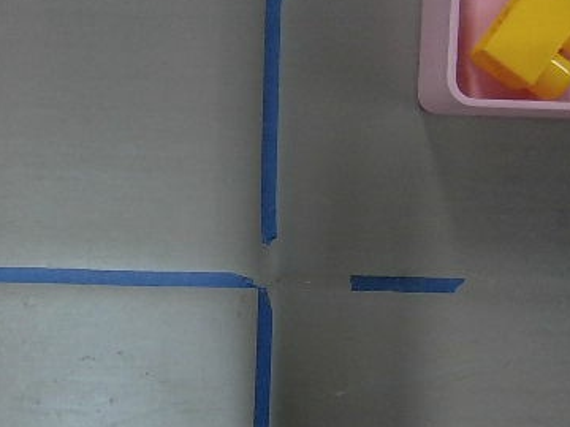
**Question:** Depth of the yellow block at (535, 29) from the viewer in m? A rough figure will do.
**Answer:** 0.46 metres

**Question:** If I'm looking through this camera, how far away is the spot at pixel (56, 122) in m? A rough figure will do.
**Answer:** 0.47 metres

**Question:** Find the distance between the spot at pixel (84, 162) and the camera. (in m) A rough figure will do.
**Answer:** 0.47 metres

